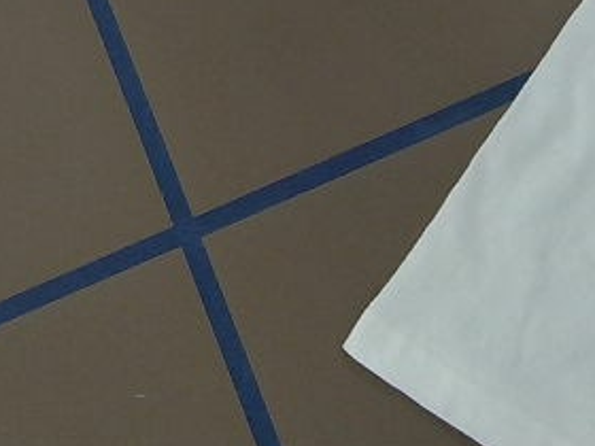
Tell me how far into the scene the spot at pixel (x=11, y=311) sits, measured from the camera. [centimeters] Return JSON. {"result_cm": 46.9}
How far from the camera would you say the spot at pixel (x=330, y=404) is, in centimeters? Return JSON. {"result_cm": 44.5}
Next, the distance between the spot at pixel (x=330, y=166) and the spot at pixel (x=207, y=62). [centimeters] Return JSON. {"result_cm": 7.8}
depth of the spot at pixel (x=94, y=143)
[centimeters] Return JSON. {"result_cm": 47.2}
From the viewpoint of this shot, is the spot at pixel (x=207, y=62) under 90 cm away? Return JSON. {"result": true}
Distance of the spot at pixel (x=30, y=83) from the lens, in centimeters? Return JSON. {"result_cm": 48.0}
